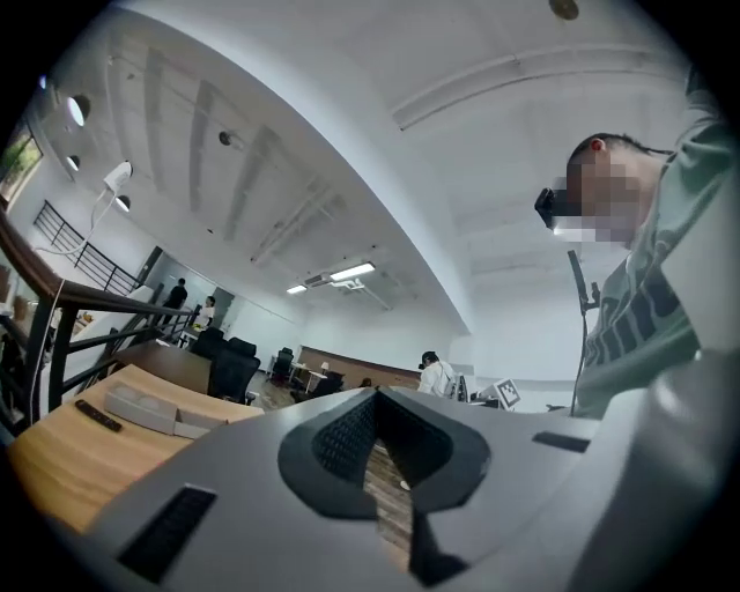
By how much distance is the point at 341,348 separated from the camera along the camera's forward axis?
14.965 ft

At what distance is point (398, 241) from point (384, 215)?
0.804ft

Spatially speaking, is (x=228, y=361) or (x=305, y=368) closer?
(x=228, y=361)

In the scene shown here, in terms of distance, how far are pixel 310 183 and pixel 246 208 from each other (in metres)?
2.209

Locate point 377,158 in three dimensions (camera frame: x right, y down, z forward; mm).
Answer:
(37, -994, 1043)

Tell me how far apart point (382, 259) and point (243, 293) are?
466.4 cm

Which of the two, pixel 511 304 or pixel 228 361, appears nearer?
pixel 228 361

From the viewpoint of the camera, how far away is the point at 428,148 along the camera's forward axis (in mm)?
1544

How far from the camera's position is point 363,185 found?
3.037 feet

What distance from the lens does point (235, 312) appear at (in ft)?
15.304

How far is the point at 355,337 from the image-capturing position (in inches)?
175.24

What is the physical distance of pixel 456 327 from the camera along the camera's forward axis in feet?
8.223

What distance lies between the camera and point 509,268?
2.316 metres

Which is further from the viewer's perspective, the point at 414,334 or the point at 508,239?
the point at 414,334

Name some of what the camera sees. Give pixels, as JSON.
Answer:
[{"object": "remote", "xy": [100, 417]}]

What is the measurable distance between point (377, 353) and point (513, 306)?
9.204 feet

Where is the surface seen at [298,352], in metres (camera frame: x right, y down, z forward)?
(-2.682, 1.959, 5.957)

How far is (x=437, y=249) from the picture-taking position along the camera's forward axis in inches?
65.43
